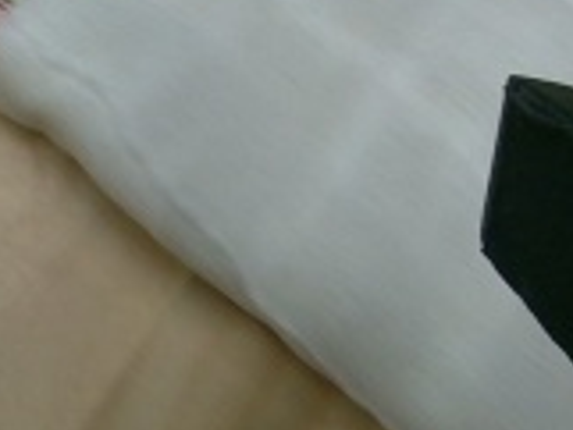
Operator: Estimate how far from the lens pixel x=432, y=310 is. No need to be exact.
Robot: Maybe 147 mm.
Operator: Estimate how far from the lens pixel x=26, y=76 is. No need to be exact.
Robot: Maybe 147 mm.
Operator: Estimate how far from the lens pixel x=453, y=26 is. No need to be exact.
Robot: Maybe 175 mm.
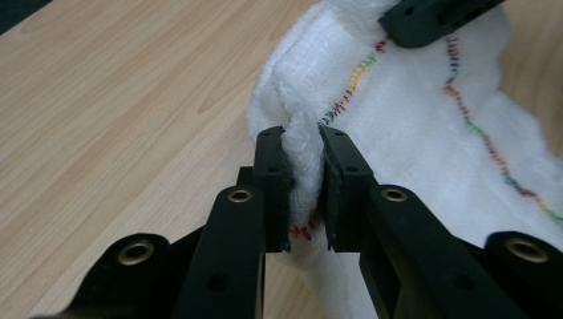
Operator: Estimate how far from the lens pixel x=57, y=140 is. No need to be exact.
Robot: Maybe 180 mm.
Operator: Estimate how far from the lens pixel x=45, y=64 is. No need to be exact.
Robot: Maybe 210 mm.
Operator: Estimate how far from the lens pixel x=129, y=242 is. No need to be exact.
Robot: Maybe 62 mm.
